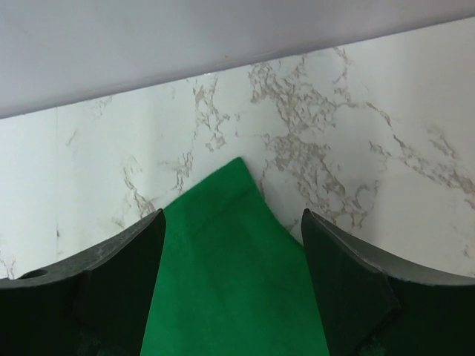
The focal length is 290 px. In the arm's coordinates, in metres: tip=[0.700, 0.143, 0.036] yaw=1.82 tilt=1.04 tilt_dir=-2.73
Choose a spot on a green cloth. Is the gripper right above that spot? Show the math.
Green cloth: pixel (233, 294)
Going straight down, the gripper lands at: (239, 219)
Error right in the picture ≈ -0.004 m
Error up in the picture ≈ -0.041 m
Picture right, in the arm's axes = (cos(yaw), sin(yaw)) = (cos(1.82), sin(1.82)) = (-0.247, 0.969)
Picture up, in the arm's axes = (-sin(yaw), cos(yaw)) = (-0.969, -0.247)
Move = error right × picture right + error up × picture up = -0.004 × (-0.247, 0.969) + (-0.041) × (-0.969, -0.247) = (0.041, 0.006) m
New position = tip + move = (0.700, 0.143) + (0.041, 0.006) = (0.741, 0.149) m
Length of the move = √(0.041² + 0.006²) = 0.041 m
Lined up (within 0.02 m)? 0.041 ≥ 0.02, so no
